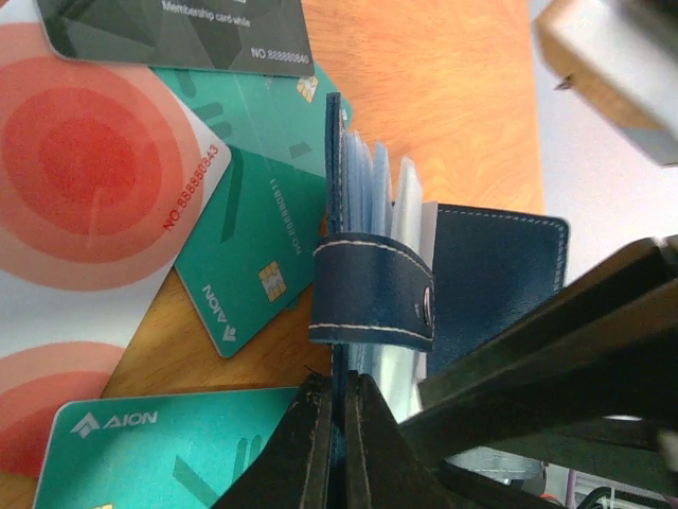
From where the picture was taken, the black card at (171,25) is about 0.10 metres away.
The desk at (425,95) sits 0.22 metres from the camera.
The z-distance from the camera to point (368,263) is 0.08 metres.
The range offset of point (530,287) beyond point (32,140) is 0.09 metres.
The distance of the desk at (425,95) from the black card at (171,25) is about 0.15 metres.
